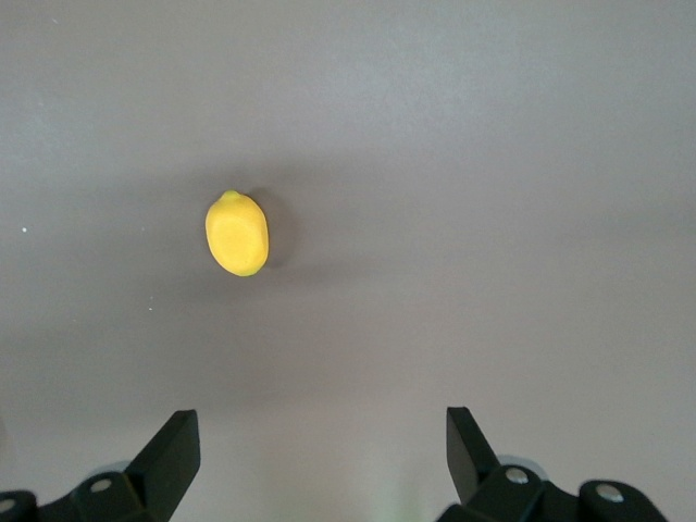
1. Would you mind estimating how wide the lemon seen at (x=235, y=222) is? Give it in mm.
about 60 mm
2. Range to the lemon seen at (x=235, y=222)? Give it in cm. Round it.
about 41 cm
